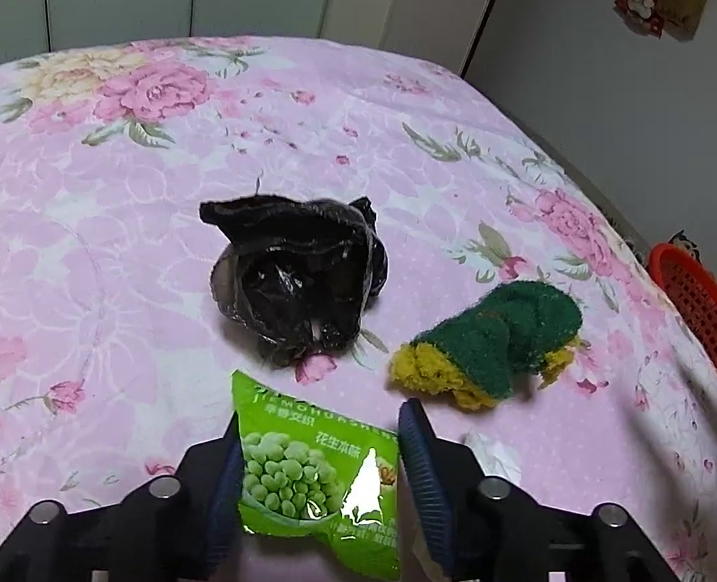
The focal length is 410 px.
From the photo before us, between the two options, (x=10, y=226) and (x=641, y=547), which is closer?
(x=641, y=547)

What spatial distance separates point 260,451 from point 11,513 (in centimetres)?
8.6

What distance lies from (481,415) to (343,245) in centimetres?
8.4

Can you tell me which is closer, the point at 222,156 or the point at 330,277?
the point at 330,277

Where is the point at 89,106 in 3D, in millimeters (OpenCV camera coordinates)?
(-166, -120, 199)

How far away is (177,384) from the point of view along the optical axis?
0.12 m

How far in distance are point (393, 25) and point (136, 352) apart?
990 millimetres

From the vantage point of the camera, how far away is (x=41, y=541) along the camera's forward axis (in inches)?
1.88

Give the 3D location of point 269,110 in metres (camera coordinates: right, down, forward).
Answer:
(-0.054, -0.115, 0.239)

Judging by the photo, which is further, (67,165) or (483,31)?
(483,31)

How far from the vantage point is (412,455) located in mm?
102

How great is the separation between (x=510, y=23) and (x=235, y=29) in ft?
5.74

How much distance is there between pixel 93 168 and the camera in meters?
0.17

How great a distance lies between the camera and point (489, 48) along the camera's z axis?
2.06 m

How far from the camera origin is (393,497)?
0.10 meters

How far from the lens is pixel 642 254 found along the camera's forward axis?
5.208 feet

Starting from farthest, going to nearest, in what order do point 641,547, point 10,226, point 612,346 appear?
point 612,346
point 10,226
point 641,547

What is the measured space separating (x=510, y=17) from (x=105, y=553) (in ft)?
8.47

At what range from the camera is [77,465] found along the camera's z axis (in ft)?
0.32

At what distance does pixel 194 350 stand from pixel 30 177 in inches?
5.52

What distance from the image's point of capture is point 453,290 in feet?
0.60

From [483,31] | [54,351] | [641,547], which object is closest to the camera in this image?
[641,547]

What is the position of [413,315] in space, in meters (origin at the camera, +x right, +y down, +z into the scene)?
(0.023, 0.010, 0.169)
